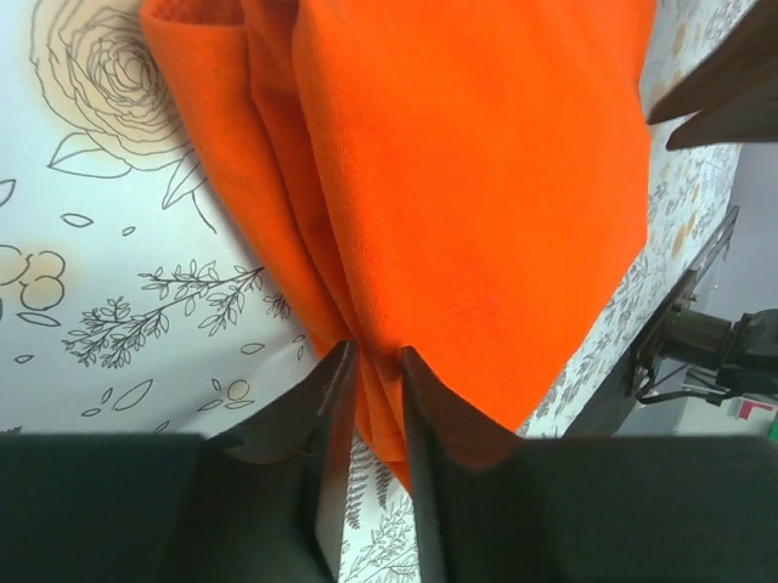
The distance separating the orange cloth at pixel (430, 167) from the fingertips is 6.4 centimetres.
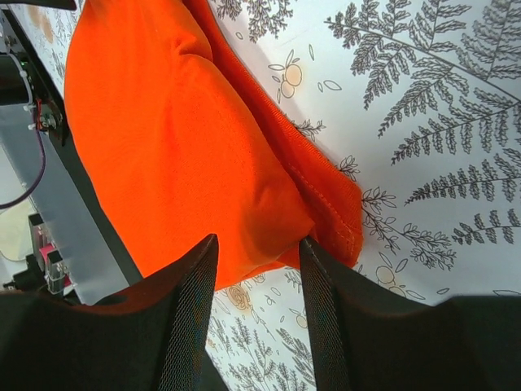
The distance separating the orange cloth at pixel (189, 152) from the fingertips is 6.9 centimetres.
